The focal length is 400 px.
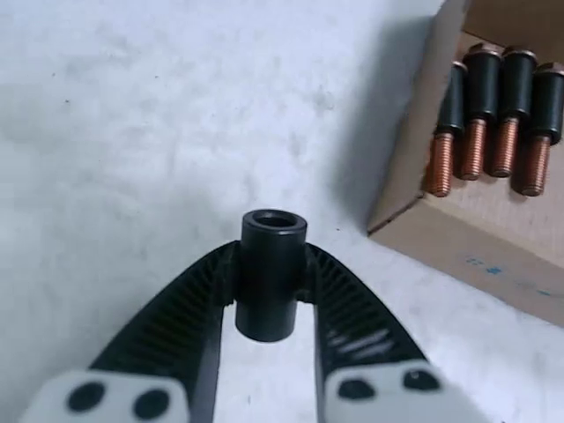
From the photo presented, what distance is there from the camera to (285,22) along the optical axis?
235mm

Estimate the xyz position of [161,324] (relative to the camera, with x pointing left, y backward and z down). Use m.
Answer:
(0.031, -0.097, 0.027)

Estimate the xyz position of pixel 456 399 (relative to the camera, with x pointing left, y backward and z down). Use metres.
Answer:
(-0.032, -0.078, 0.036)

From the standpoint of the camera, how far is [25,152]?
181mm

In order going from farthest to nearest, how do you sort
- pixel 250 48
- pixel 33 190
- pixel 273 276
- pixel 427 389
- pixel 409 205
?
1. pixel 250 48
2. pixel 33 190
3. pixel 409 205
4. pixel 273 276
5. pixel 427 389

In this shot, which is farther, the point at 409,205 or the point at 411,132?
the point at 411,132

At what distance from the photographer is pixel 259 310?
122mm

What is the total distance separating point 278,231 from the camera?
117 mm

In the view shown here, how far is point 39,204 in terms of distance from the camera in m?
0.172

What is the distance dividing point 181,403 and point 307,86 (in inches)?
7.07

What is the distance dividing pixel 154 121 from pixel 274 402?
0.460ft

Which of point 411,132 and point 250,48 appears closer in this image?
point 411,132

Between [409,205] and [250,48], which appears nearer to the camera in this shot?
[409,205]

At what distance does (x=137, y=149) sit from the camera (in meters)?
0.190

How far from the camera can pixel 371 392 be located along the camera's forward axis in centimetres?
7.8

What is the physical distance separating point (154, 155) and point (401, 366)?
14.9cm

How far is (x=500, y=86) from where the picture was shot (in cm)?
20.9

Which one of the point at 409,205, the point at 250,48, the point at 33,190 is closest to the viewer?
the point at 409,205

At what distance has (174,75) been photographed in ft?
0.688

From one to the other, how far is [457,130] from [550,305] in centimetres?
9.0

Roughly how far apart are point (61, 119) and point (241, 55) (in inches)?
3.84

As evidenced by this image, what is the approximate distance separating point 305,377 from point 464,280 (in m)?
0.085

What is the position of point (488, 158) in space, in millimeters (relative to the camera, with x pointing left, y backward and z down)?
(-104, -209, -28)
